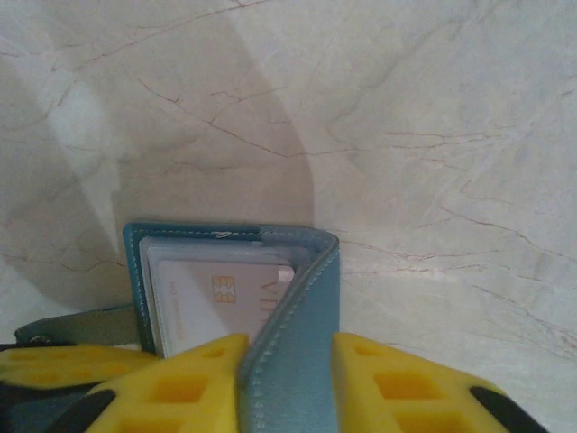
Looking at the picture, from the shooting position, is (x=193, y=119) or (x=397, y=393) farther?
(x=193, y=119)

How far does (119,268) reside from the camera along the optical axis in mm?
157

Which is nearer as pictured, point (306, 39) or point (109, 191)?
point (306, 39)

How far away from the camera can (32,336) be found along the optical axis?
14.7 centimetres

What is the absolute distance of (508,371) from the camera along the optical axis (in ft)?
0.46

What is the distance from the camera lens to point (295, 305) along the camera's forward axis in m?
0.10

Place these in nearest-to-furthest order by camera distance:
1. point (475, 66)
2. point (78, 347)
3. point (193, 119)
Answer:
point (475, 66), point (193, 119), point (78, 347)

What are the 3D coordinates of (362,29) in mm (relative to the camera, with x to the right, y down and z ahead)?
(25, -59, 110)

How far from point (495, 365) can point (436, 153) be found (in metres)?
0.09

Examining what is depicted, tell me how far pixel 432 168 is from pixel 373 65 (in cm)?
3.9

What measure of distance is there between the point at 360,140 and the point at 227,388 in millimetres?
89

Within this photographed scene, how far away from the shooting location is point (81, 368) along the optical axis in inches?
5.03

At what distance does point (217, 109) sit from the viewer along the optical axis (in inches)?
4.97

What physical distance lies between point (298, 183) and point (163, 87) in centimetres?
6.0

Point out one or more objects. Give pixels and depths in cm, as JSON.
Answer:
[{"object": "whitish credit card", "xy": [217, 299], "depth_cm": 13.8}]

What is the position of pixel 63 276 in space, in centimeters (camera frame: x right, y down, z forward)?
(-10.3, 2.7, 16.4)

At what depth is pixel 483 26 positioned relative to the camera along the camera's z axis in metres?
0.10

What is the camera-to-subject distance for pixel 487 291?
13.0cm
